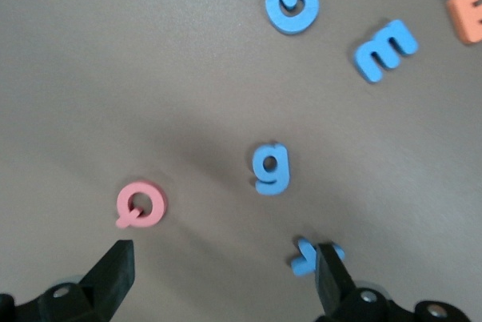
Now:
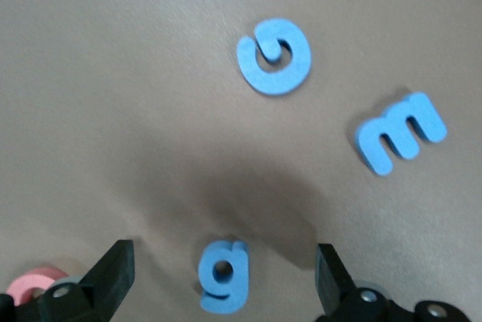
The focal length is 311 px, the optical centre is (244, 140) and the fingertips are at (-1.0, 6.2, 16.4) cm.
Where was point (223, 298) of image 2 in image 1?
[272, 183]
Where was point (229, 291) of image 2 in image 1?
[276, 178]
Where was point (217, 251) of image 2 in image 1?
[265, 149]
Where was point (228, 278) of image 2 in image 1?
[274, 168]
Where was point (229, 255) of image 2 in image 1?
[273, 151]
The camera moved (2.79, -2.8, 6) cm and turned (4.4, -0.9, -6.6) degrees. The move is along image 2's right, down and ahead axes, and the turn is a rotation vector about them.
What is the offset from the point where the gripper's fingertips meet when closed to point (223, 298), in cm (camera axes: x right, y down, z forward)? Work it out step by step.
Match in image 1: (272, 183)
Lens distortion: small
Corrected for the turn = (272, 183) rotated by (-4.4, 0.9, 6.6) degrees = (271, 211)
Parallax in y = 211 - 298 = -87 px
Pixels from centre = 211 - 140 = 71 px
Depth = (focal length * move down - pixels from centre * move ahead) / parallax = (311 * (-2.8) - 71 * 6) / (-87) = (-870.8 - 426) / (-87) = -1296.8 / (-87) = 14.9 cm
Right of the camera = (x - centre x) * depth / focal length = (223 - 244) * 14.9 / 311 = -1.0 cm
Down from the camera = (y - centre y) * depth / focal length = (298 - 140) * 14.9 / 311 = 7.6 cm
Offset = (right, down, depth) - fingertips = (-1.0, 7.6, 14.9) - (-1.0, 6.2, 16.4) = (0.0, 1.4, -1.5) cm
Between the fingers? maybe
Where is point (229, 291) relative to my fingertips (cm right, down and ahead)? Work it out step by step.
Match in image 1: (276, 178)
Lens distortion: small
Corrected for the turn = (276, 178) rotated by (-4.4, 0.9, 6.6) degrees = (275, 206)
Parallax in y = 206 - 291 = -85 px
Pixels from centre = 206 - 140 = 66 px
Depth = (focal length * move down - pixels from centre * move ahead) / parallax = (311 * (-2.8) - 66 * 6) / (-85) = (-870.8 - 396) / (-85) = -1266.8 / (-85) = 14.9 cm
Right of the camera = (x - centre x) * depth / focal length = (229 - 244) * 14.9 / 311 = -0.7 cm
Down from the camera = (y - centre y) * depth / focal length = (291 - 140) * 14.9 / 311 = 7.2 cm
Offset = (right, down, depth) - fingertips = (-0.7, 7.2, 14.9) - (-1.0, 6.2, 16.4) = (0.3, 1.0, -1.5) cm
Between the fingers? yes
